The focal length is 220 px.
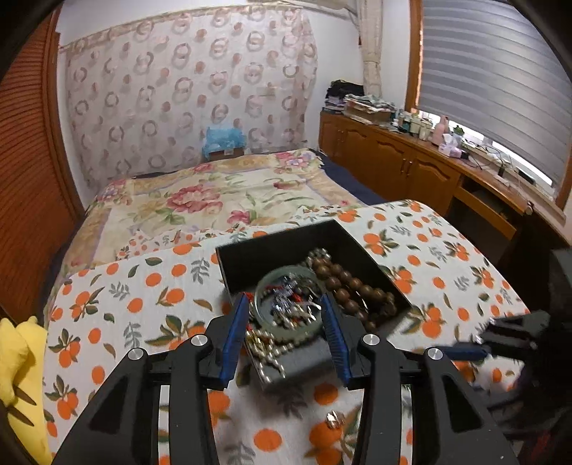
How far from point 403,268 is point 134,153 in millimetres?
2075

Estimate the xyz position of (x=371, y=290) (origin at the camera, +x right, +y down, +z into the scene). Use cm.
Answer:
(7.5, 4.1, 17.9)

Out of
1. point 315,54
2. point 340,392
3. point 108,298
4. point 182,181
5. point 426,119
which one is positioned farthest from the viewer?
point 315,54

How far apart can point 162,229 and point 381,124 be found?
1.65 metres

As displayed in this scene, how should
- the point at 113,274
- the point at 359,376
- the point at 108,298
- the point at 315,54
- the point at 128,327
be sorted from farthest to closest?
1. the point at 315,54
2. the point at 113,274
3. the point at 108,298
4. the point at 128,327
5. the point at 359,376

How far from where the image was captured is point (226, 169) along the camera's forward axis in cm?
117.5

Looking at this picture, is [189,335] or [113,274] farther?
[113,274]

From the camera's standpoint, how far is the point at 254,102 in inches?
65.43

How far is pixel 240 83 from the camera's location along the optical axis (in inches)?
59.25

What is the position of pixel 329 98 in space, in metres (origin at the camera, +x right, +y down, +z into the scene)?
(0.431, -1.435, 1.803)

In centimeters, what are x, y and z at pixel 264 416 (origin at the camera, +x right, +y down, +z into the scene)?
(-1.7, 13.6, 13.3)

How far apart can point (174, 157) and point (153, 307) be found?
6.216 feet

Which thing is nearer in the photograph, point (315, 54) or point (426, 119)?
point (426, 119)

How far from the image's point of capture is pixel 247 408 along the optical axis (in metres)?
0.14

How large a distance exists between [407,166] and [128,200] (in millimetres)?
1681

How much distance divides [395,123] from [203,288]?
6.072 ft

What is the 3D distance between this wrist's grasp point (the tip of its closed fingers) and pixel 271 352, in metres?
0.07

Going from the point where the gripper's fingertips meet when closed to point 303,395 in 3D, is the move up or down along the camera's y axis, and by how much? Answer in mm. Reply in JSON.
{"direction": "down", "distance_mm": 89}

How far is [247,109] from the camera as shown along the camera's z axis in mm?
1681

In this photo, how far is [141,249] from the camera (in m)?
0.61

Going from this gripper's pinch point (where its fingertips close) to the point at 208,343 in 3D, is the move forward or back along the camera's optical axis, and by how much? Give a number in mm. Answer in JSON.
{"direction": "back", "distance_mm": 57}

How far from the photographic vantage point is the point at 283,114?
1.80 m

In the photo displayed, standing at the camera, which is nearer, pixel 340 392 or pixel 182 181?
pixel 340 392

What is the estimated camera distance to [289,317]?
7.70 inches

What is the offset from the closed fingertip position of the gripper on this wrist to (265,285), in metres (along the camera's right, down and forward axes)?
(-0.020, 0.006, 0.081)

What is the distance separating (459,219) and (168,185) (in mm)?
1871

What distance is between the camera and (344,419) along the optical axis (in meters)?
0.13
